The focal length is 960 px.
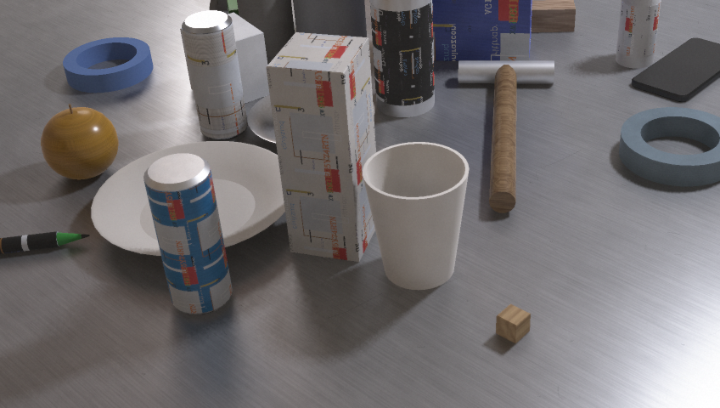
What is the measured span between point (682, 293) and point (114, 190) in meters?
0.544

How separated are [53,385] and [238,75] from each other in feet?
1.340

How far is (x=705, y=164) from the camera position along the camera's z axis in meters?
0.917

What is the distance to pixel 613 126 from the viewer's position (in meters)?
1.033

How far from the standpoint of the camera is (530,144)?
1013 mm

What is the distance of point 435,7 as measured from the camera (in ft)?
3.770

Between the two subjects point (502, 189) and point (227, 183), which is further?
point (227, 183)

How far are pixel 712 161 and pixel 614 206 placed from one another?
107 mm

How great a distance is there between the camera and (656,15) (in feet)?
3.634

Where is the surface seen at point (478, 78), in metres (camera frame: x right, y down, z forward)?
(0.138, -0.146, 1.119)

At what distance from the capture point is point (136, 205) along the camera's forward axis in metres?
0.954

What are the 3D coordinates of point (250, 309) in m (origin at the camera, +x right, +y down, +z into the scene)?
(-0.094, 0.090, 0.822)

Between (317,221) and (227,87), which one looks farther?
(227,87)

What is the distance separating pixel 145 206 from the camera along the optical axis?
0.957m

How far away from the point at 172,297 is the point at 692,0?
84.4 centimetres

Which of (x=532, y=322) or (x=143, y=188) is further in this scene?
(x=143, y=188)

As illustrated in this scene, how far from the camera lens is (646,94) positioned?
3.559 ft
